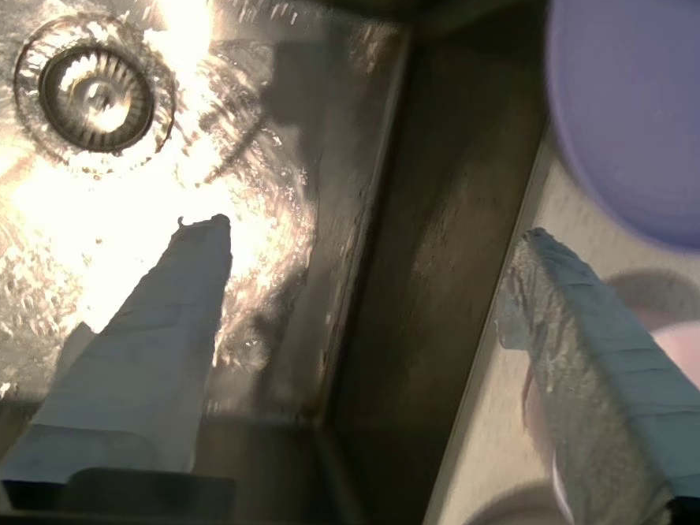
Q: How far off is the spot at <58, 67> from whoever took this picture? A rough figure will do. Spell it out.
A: thirty-eight centimetres
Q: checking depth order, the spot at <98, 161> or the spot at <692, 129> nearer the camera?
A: the spot at <692, 129>
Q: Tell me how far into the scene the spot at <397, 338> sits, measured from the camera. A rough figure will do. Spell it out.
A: thirty-nine centimetres
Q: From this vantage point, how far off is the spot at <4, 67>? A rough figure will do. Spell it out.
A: thirty-seven centimetres
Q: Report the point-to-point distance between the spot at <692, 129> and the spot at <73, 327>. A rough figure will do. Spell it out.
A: forty-six centimetres
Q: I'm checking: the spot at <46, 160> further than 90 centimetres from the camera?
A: nope
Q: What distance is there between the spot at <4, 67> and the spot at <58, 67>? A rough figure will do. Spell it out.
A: four centimetres
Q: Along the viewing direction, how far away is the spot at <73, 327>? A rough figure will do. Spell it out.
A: forty-three centimetres
